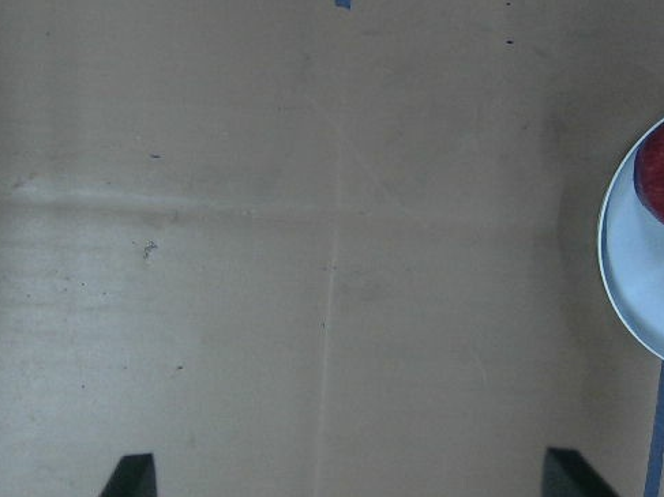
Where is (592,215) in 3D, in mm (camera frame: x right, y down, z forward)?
(168, -21, 418)

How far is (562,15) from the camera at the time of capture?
0.401 metres

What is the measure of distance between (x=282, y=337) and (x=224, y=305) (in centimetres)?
4.4

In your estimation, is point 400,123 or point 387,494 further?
point 387,494

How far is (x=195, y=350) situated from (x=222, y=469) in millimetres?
84

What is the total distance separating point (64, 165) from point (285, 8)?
6.77 inches

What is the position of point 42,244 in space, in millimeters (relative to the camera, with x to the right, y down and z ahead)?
(-188, -3, 402)

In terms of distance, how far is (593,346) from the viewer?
42.9 cm

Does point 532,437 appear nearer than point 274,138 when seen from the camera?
No

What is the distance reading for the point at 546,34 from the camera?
1.319ft

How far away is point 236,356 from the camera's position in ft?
1.371

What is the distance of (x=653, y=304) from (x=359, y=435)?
20.8 cm

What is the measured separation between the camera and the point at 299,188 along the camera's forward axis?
40.6 centimetres

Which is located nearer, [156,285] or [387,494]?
[156,285]

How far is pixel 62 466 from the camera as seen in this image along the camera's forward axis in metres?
0.421

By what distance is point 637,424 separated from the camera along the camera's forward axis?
17.23 inches

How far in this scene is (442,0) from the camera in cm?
39.6

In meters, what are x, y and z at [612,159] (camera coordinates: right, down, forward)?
(0.179, -0.057, 0.414)

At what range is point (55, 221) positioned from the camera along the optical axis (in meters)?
0.400

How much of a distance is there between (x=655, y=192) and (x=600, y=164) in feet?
0.162

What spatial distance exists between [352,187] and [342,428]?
16.2cm
